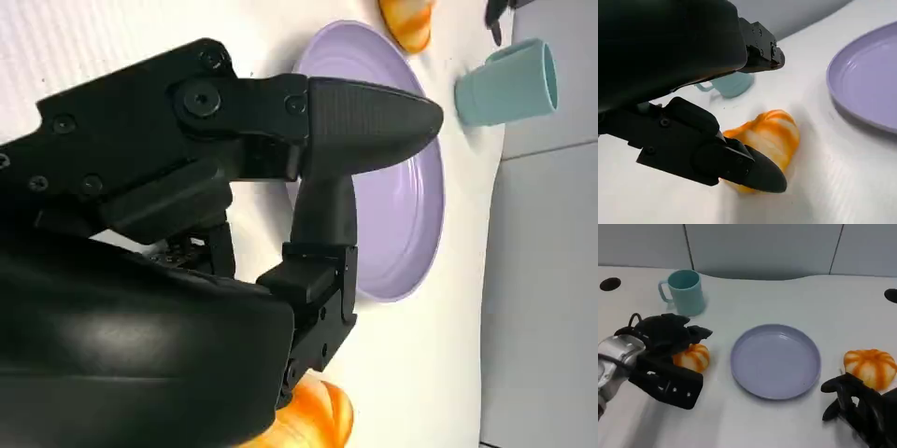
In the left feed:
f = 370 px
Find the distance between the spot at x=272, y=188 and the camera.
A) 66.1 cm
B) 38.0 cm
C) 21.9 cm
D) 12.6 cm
C
